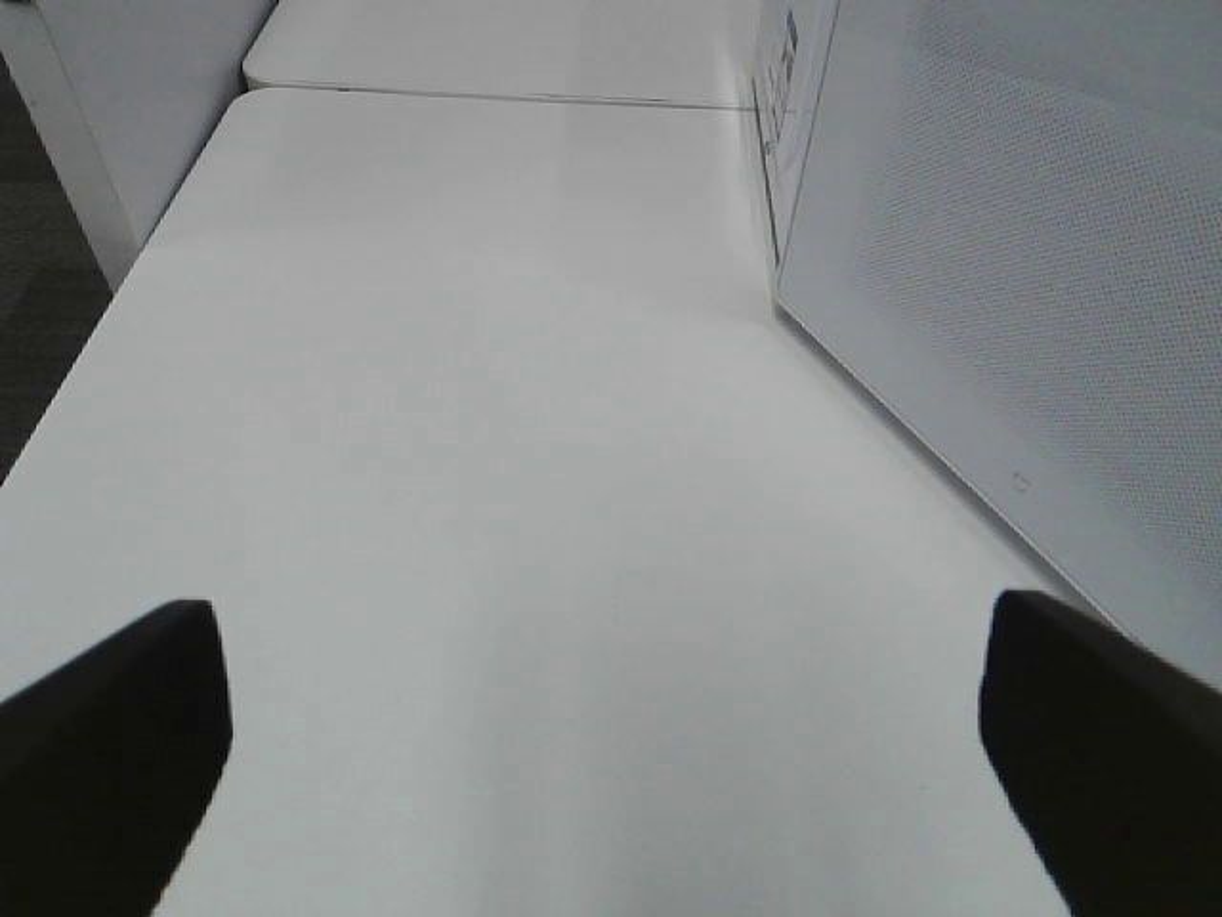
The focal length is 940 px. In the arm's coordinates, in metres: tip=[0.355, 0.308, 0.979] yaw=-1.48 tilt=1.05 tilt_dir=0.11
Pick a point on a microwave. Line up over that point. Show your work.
Microwave: pixel (1014, 251)
Going straight down, the gripper lands: below the picture
Gap right in the picture ≈ 0.161 m
Gap up in the picture ≈ 0.238 m
Picture right, in the arm's axes = (cos(yaw), sin(yaw)) = (cos(-1.48), sin(-1.48)) = (0.091, -0.996)
Picture up, in the arm's axes = (-sin(yaw), cos(yaw)) = (0.996, 0.091)
Move = gap right · picture right + gap up · picture up = 0.161 · (0.091, -0.996) + 0.238 · (0.996, 0.091) = (0.252, -0.139) m
Goal = tip + move = (0.355, 0.308) + (0.252, -0.139) = (0.607, 0.169) m
Length of the move = √(0.252² + (-0.139)²) = 0.288 m
Lined up already (within 0.02 m)? 0.288 ≥ 0.02, so no
